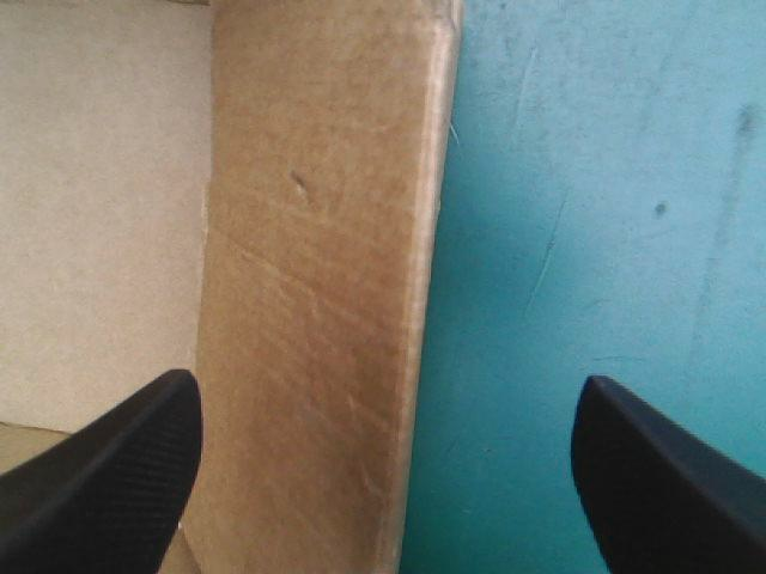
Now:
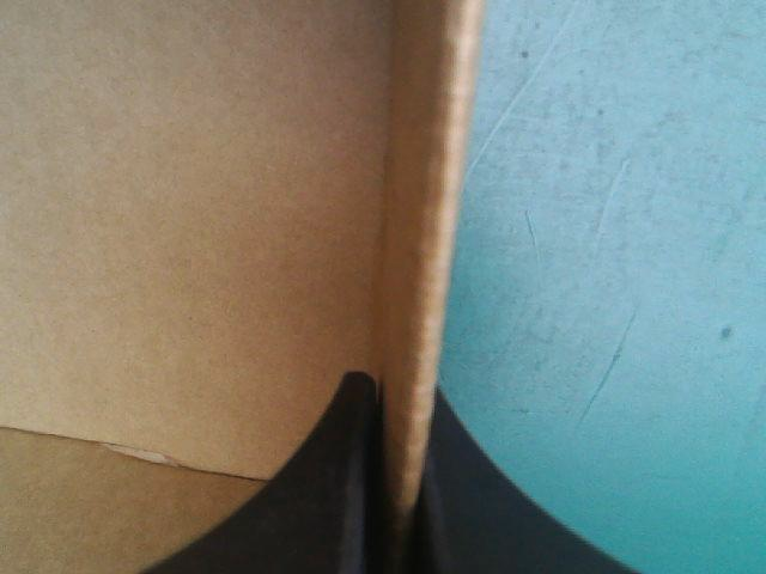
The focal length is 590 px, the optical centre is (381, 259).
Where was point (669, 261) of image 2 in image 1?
[592, 144]
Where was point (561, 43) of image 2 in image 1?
out of view
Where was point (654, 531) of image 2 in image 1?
hidden
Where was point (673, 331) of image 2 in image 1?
[605, 214]
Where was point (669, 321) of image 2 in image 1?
[600, 204]
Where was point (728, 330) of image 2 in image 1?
[662, 206]
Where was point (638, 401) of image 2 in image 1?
[579, 287]
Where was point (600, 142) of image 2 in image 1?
[506, 36]
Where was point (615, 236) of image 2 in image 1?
[534, 126]
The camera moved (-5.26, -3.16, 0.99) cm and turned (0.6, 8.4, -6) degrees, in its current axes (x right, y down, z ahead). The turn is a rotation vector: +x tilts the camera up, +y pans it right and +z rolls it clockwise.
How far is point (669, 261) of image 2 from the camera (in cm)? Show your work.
Same point in image 1: (592, 144)
Lens distortion: small
With the camera's turn undone = (592, 144) rotated by (-0.6, -8.4, 6) degrees = (508, 172)
Disparity in x = 508 - 669 = -161 px
Pixels from centre = 508 - 381 = 127 px
Depth = (focal length × move right - pixels from centre × move ahead) / disparity = (590 × (-5.26) - 127 × 0.99) / (-161) = (-3103.4 - 125.73) / (-161) = -3229.13 / (-161) = 20.1 cm
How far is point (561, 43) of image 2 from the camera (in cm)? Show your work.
Same point in image 1: out of view, so can't triangulate
Estimated depth ≈ 19.4 cm
